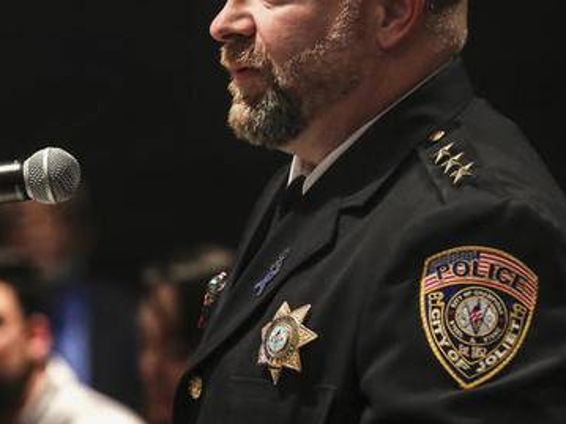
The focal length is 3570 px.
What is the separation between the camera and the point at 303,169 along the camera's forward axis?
378cm

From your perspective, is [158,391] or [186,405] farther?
[158,391]

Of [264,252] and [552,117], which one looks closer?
[264,252]

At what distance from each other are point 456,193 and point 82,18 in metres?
7.52

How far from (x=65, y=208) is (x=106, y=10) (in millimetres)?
1348

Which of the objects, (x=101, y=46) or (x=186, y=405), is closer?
(x=186, y=405)

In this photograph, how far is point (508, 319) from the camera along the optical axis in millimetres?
3048

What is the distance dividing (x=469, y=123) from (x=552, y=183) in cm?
19

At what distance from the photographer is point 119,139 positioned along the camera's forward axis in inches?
431

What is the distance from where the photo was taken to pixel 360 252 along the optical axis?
331 cm

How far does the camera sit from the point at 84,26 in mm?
10716

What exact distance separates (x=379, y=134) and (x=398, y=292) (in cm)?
46

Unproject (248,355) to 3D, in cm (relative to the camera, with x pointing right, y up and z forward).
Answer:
(-3, -14, 341)

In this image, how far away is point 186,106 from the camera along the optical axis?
1070cm

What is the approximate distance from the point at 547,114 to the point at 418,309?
706cm

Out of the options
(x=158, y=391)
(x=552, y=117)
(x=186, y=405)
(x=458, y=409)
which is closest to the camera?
(x=458, y=409)

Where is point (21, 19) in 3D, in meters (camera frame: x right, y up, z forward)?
(-0.79, 0.58, 10.80)

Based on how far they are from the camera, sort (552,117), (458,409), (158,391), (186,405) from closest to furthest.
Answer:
(458,409), (186,405), (158,391), (552,117)

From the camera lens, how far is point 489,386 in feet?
9.80

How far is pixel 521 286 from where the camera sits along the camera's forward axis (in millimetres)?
3081

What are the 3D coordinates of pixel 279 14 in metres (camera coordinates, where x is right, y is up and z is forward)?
(0.00, 0.20, 3.59)

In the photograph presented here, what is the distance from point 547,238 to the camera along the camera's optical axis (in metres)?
3.14

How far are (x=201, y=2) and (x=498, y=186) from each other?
23.3 feet
